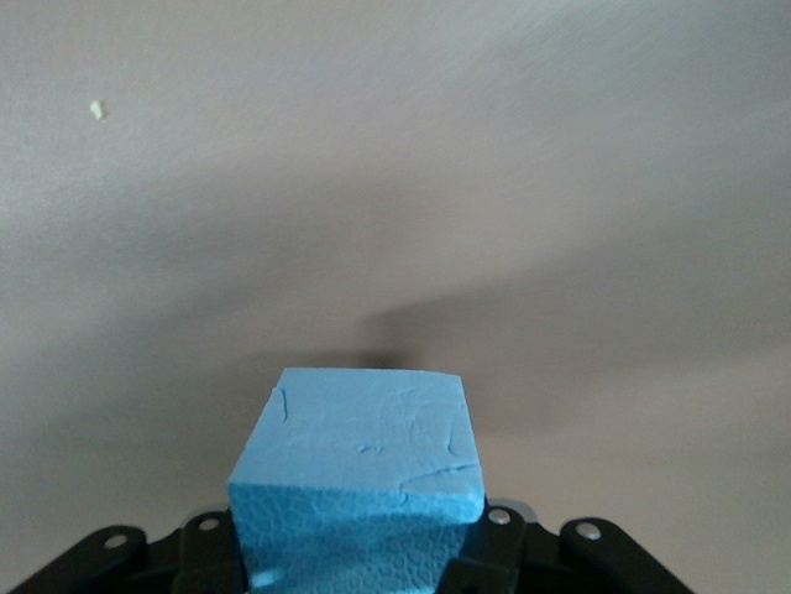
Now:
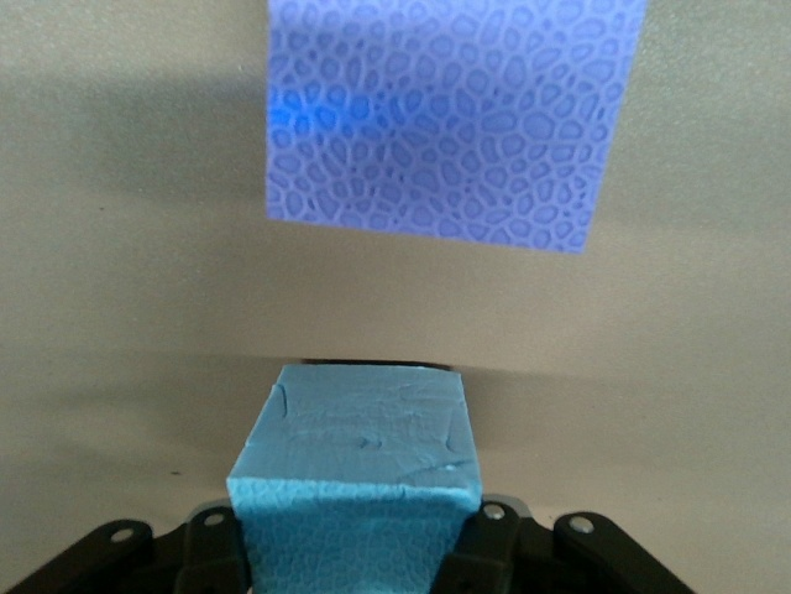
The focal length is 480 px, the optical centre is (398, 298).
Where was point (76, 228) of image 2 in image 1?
[757, 146]
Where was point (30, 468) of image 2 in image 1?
[677, 407]
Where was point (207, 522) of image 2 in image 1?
on the gripper
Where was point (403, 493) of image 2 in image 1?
moved
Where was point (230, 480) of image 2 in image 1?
moved
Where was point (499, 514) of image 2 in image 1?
on the gripper
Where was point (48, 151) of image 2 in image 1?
[743, 82]
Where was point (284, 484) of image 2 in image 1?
moved
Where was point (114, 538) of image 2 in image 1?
on the gripper
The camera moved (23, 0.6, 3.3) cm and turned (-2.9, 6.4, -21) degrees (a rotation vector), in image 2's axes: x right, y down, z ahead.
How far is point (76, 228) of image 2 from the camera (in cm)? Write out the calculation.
In image 1: (757, 146)
Lens distortion: small
Without the rotation = (757, 146) rotated by (2.9, -6.4, 21) degrees = (715, 253)
Parallax in x = 715 - 76 = 639 px
Pixels from centre = 715 - 398 = 317 px
Depth = (focal length * move right - pixels from centre * move ahead) / parallax = (480 * 23 - 317 * 3.3) / 639 = (11040 - 1046.1) / 639 = 9993.9 / 639 = 15.6 cm
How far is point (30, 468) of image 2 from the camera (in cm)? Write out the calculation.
In image 1: (677, 407)
Lens distortion: small
Without the rotation = (677, 407) rotated by (2.9, -6.4, 21) degrees = (559, 455)
Parallax in x = 559 - 30 = 529 px
Pixels from centre = 559 - 398 = 161 px
Depth = (focal length * move right - pixels from centre * move ahead) / parallax = (480 * 23 - 161 * 3.3) / 529 = (11040 - 531.3) / 529 = 10508.7 / 529 = 19.9 cm
